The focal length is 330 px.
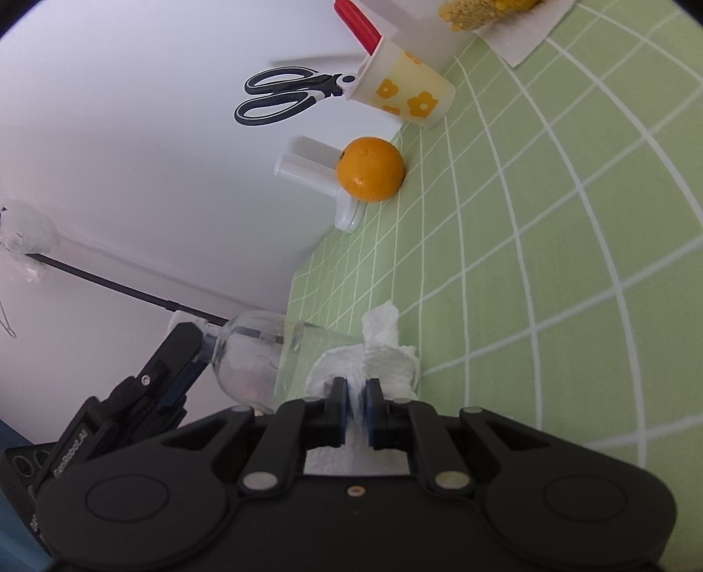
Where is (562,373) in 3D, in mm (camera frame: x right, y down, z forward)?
(68, 22, 93)

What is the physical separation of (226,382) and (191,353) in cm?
2.5

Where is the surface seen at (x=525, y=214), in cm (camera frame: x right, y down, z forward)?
(7.6, -4.3, 13.2)

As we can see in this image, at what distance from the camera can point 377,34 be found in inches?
8.28

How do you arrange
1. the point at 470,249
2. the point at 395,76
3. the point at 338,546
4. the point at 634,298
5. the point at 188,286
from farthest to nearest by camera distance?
1. the point at 188,286
2. the point at 395,76
3. the point at 470,249
4. the point at 634,298
5. the point at 338,546

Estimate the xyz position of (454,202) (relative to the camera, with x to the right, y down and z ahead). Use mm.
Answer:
(60, -67, 194)

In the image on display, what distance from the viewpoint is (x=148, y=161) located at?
406 mm

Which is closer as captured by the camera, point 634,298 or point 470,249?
point 634,298

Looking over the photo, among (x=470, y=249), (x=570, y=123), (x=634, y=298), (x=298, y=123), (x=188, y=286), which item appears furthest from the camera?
(x=188, y=286)

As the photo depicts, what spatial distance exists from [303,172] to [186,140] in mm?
192

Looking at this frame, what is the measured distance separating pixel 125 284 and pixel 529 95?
885 millimetres

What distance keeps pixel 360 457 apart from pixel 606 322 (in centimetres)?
9.4

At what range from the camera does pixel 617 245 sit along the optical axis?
0.272ft

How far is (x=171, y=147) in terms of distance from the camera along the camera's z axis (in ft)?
1.264

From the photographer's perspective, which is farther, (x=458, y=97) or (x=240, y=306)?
(x=240, y=306)

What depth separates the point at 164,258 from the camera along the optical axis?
66.2 cm

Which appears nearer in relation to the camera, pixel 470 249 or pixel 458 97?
pixel 470 249

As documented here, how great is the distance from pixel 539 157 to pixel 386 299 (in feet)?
0.495

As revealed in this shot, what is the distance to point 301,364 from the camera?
16.7cm

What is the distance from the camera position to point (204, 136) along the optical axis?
1.217 ft

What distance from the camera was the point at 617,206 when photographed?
84 millimetres

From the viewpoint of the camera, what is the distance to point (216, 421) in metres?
0.076

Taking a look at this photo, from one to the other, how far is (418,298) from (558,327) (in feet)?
0.353
